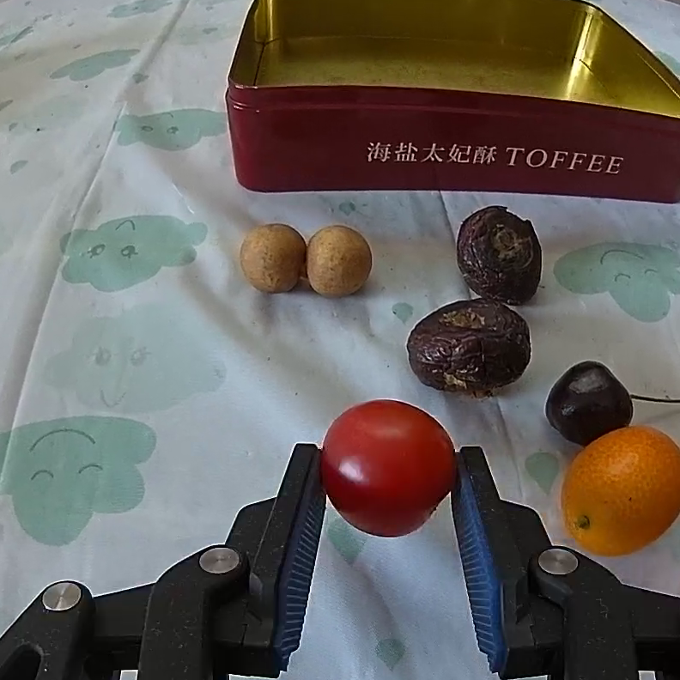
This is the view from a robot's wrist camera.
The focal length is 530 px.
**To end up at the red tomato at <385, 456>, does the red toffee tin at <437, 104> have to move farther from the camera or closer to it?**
Closer

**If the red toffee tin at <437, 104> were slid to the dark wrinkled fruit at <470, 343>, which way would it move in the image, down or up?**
Down

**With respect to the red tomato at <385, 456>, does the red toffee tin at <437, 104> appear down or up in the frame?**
Up

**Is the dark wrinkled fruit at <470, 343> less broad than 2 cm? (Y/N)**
N

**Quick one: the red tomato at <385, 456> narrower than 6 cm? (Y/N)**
Y

